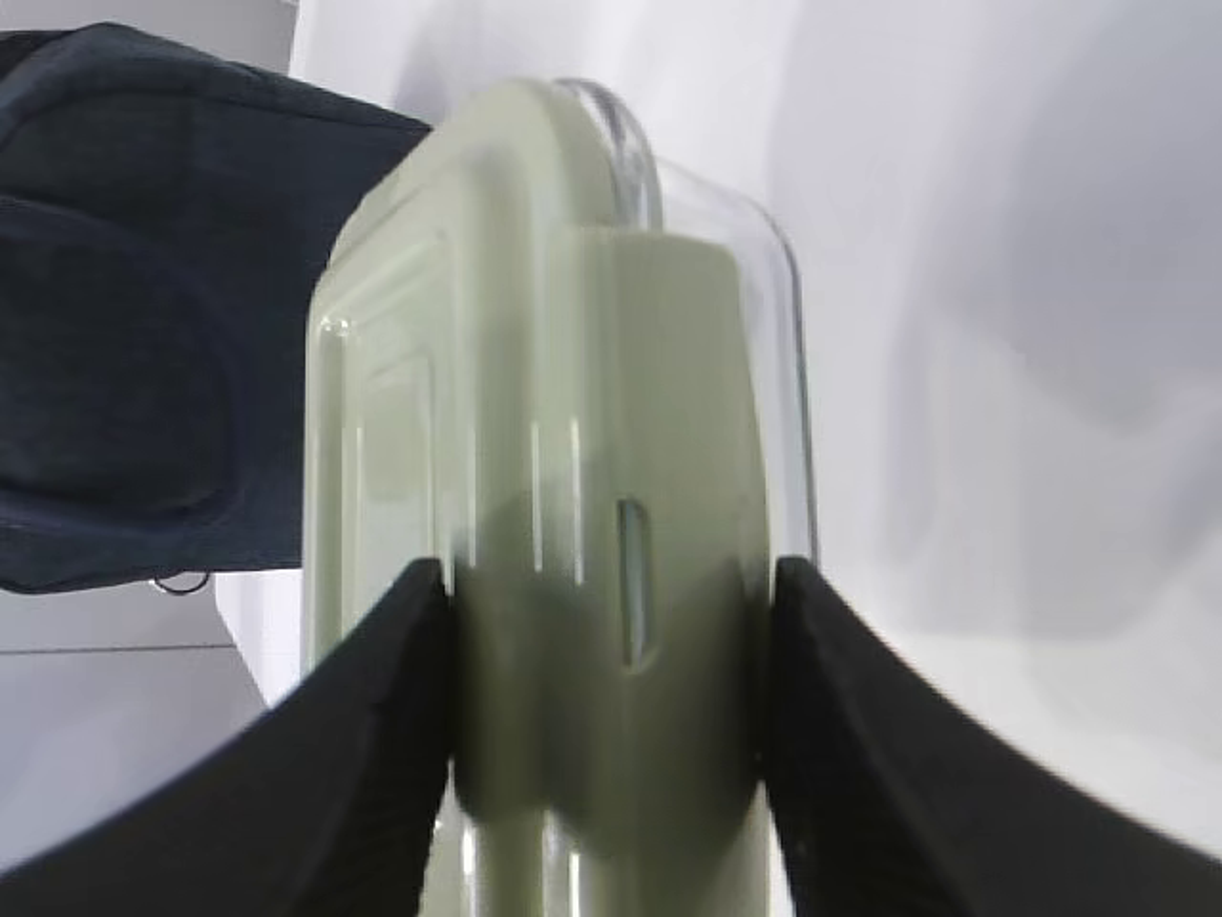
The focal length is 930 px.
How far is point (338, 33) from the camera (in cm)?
62.7
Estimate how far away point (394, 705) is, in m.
0.084
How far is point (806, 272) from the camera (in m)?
0.239
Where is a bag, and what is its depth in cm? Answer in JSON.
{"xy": [180, 186], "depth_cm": 34.2}
